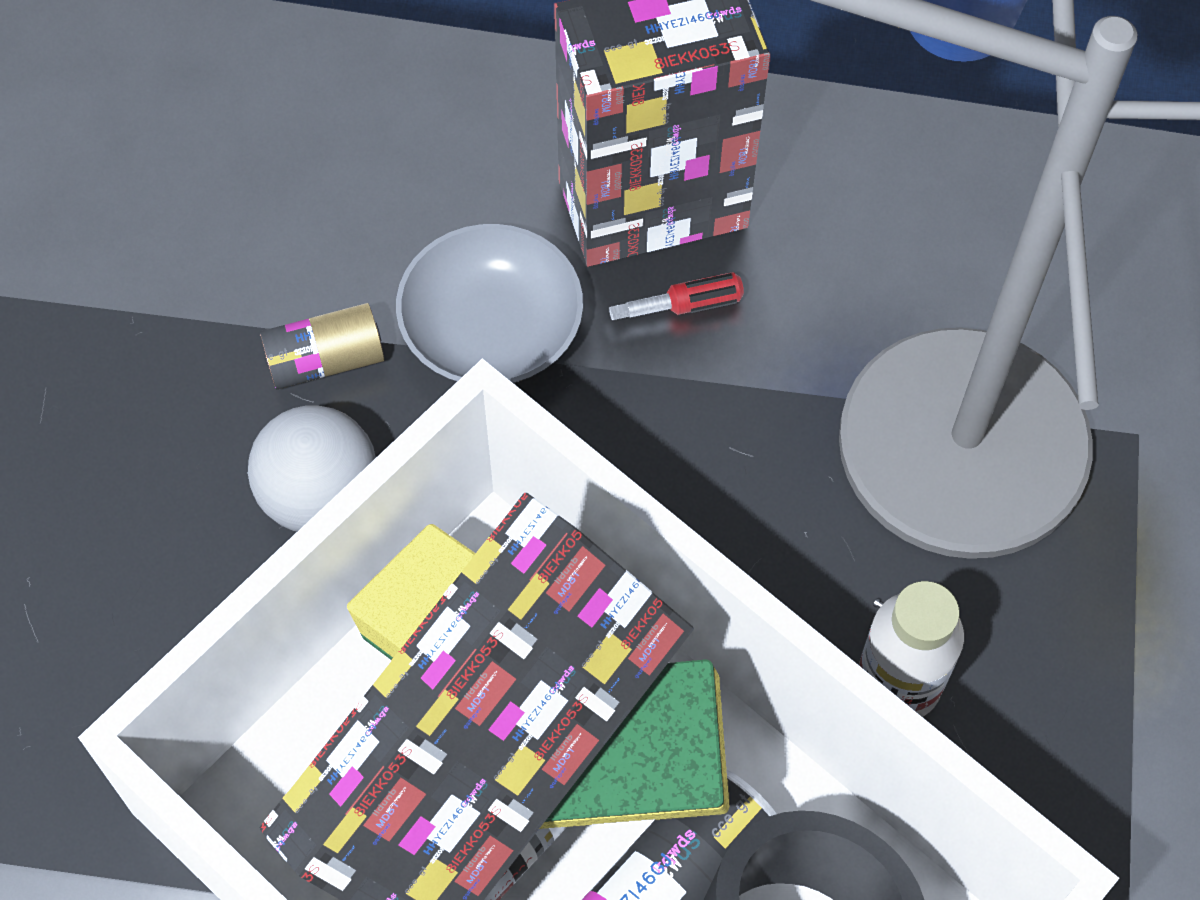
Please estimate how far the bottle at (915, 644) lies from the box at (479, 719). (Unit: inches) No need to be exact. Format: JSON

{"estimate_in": 9}

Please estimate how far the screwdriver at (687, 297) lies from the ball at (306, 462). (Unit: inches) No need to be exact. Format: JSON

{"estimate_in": 9}

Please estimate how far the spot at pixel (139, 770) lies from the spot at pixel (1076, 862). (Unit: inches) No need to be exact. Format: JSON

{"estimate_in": 16}

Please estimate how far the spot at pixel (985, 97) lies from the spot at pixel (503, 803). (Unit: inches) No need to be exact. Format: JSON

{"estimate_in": 56}

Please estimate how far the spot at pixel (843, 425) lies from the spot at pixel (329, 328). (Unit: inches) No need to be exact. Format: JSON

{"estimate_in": 11}

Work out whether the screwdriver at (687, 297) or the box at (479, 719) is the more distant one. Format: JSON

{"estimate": "screwdriver"}

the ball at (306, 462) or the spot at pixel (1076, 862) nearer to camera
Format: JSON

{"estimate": "spot at pixel (1076, 862)"}

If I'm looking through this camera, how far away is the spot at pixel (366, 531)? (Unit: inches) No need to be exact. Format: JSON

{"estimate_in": 39}

